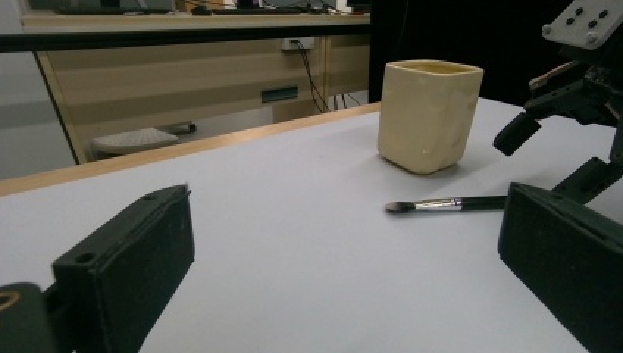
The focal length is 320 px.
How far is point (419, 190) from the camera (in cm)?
32.7
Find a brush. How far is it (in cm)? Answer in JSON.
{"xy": [448, 203], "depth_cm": 29.2}
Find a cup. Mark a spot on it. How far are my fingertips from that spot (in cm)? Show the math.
Where the fingertips would meet: pixel (339, 197), depth ≈ 11.4 cm
Cup: pixel (429, 113), depth ≈ 31.8 cm
Forward = object depth - fingertip depth = 31.8 - 11.4 = 20.4 cm
Right of the fingertips ≈ 10.8 cm
Down from the fingertips ≈ -7.0 cm
Straight-line distance = √(forward² + right² + down²) = √(20.4² + 10.8² + (-7.0)²) = 24.1 cm
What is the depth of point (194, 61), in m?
1.331
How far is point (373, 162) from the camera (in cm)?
38.5
